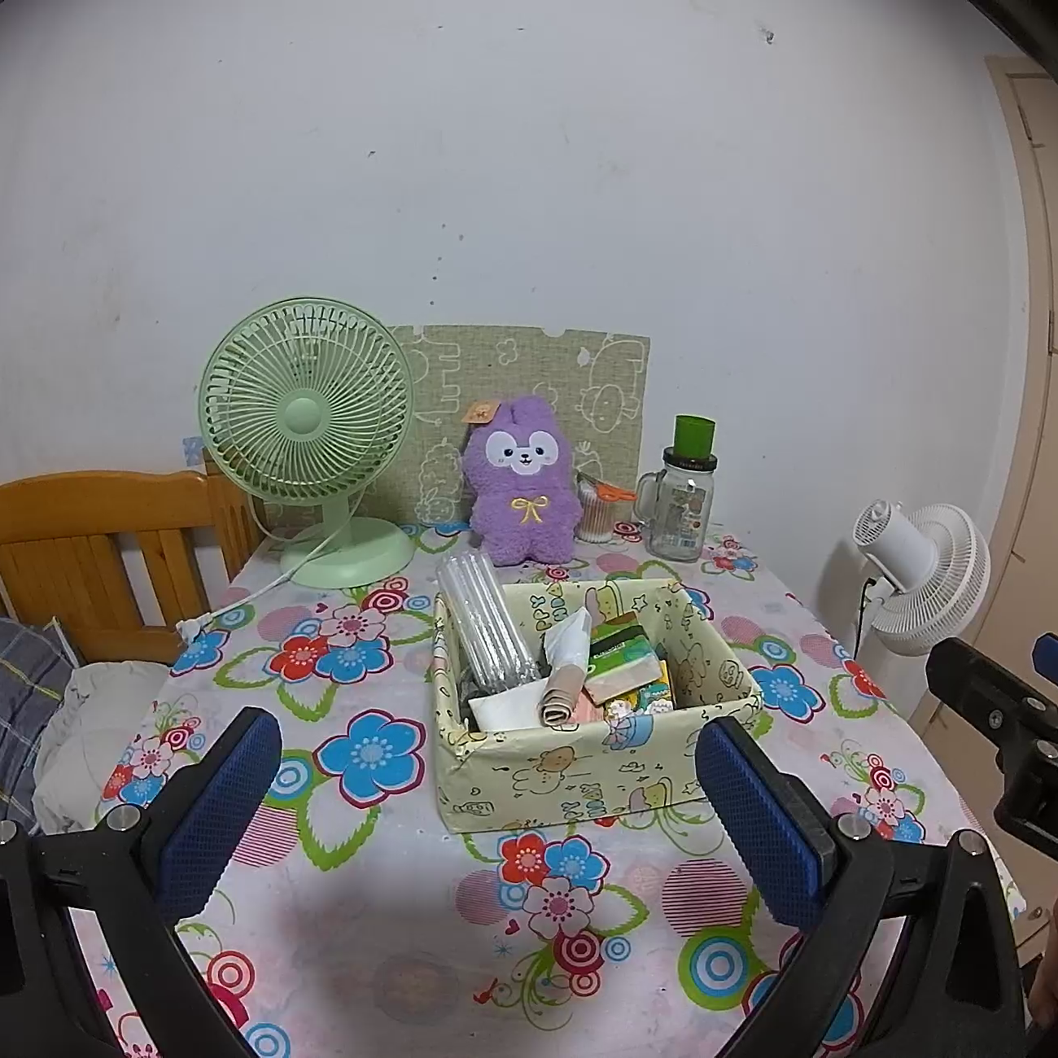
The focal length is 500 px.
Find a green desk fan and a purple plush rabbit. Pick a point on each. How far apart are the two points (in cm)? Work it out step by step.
Green desk fan: at (308, 425), depth ≈ 43.2 cm
Purple plush rabbit: at (522, 492), depth ≈ 59.3 cm
Offset across the image ≈ 21.2 cm
Depth offset = 59.3 - 43.2 = 16.1 cm
Total distance = √(offset across the image² + depth offset²) = √(21.2² + 16.1²) = 26.6 cm
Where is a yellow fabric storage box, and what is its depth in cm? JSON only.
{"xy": [585, 765], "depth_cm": 26.0}
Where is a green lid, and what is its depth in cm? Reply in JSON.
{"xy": [694, 437], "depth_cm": 56.4}
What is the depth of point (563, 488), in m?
0.61
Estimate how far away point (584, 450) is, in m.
0.70
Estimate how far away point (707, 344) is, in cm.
63.0
